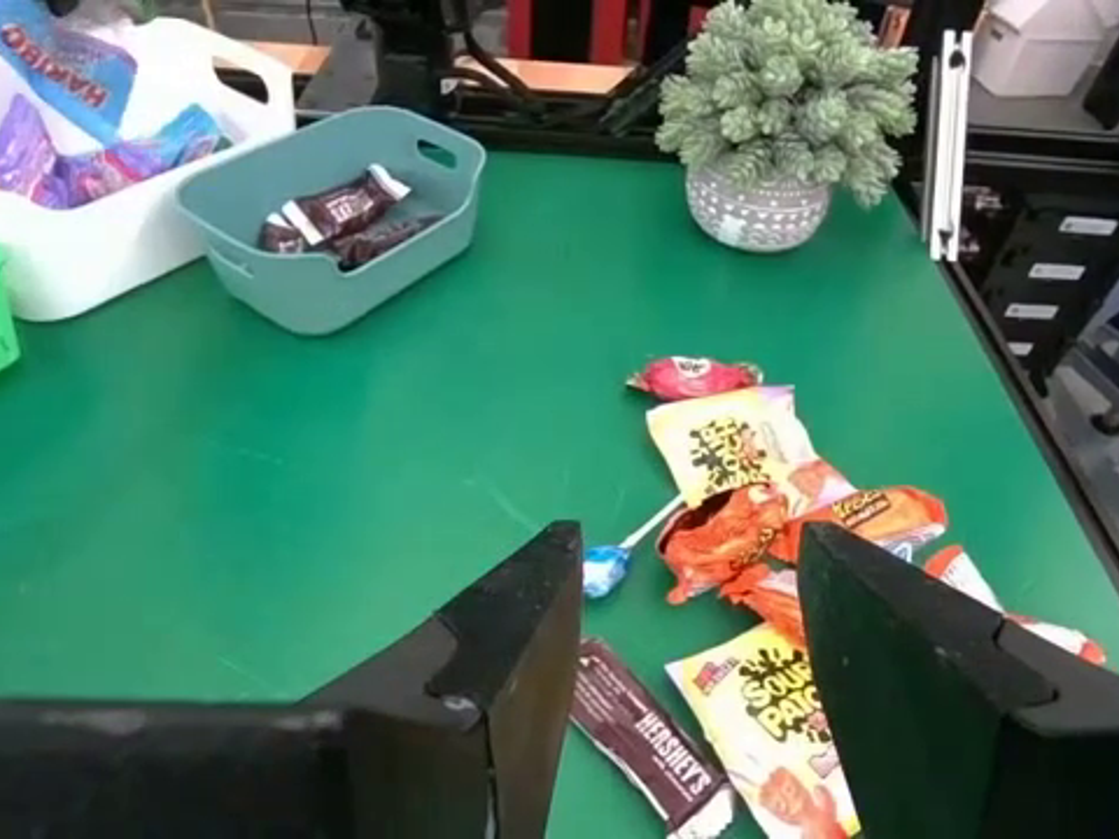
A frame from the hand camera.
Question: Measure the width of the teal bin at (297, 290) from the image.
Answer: About 6.4 inches.

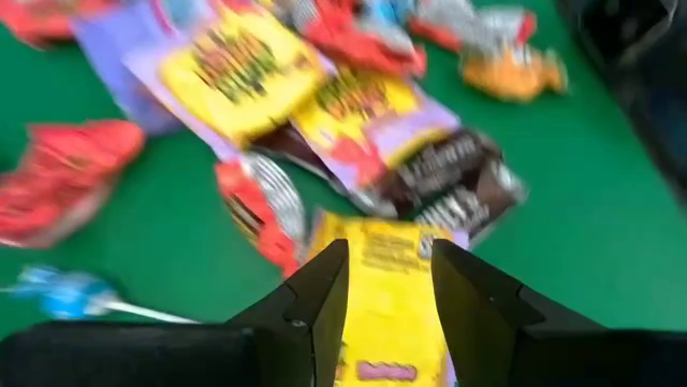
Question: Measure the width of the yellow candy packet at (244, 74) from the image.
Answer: About 2.7 inches.

